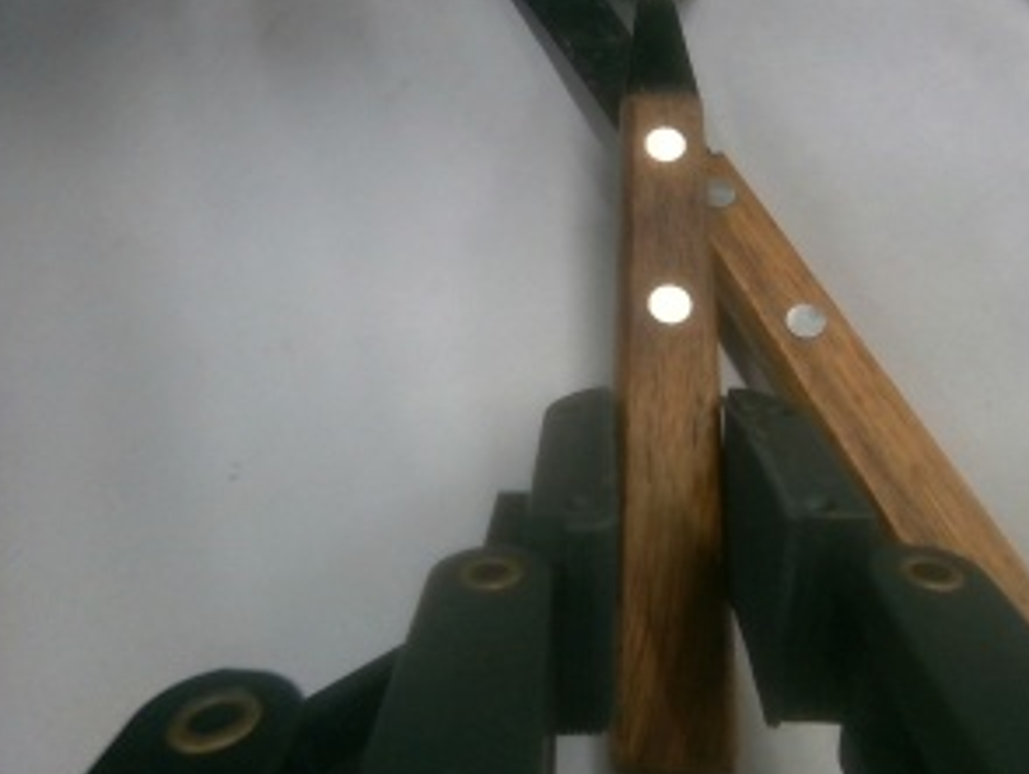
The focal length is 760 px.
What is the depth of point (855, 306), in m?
0.13
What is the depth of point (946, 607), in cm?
6.1
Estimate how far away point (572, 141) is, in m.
0.14
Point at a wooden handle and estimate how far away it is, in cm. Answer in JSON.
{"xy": [670, 723], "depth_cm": 7.5}
